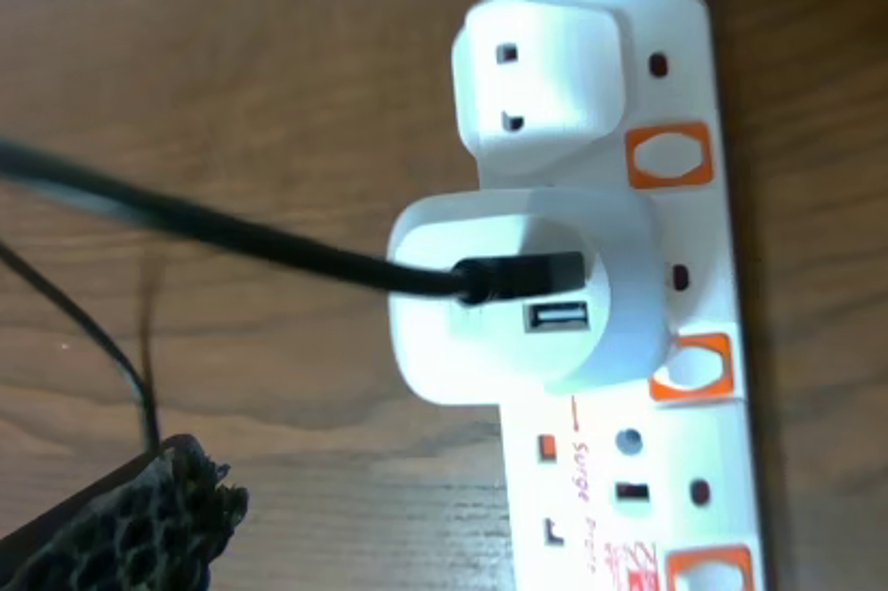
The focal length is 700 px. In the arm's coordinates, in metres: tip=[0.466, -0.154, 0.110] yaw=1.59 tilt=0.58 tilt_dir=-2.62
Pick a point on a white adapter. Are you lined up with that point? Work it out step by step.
White adapter: at (575, 340)
Where the gripper would land: (623, 394)
Offset right in the picture ≈ -0.009 m
Offset up in the picture ≈ 0.012 m
Picture right, in the arm's axes = (cos(yaw), sin(yaw)) = (cos(1.59), sin(1.59)) = (-0.019, 1.000)
Picture up, in the arm's axes = (-sin(yaw), cos(yaw)) = (-1.000, -0.019)
Move = offset right × picture right + offset up × picture up = -0.009 × (-0.019, 1.000) + 0.012 × (-1.000, -0.019) = (-0.012, -0.009) m
New position = tip + move = (0.466, -0.154) + (-0.012, -0.009) = (0.454, -0.163) m
Distance to move = √((-0.012)² + (-0.009)²) = 0.015 m
Lined up (within 0.02 m)? 0.015 < 0.02, so yes
